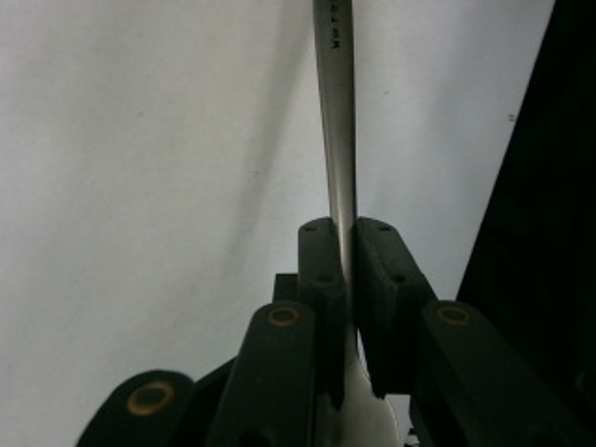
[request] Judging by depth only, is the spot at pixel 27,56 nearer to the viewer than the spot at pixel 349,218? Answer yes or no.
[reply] No.
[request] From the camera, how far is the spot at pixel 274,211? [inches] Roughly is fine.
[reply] 6 inches, roughly.
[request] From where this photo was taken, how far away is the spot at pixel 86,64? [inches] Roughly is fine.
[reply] Looks like 7 inches.
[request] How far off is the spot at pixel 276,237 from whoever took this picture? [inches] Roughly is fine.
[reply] About 6 inches from the camera.
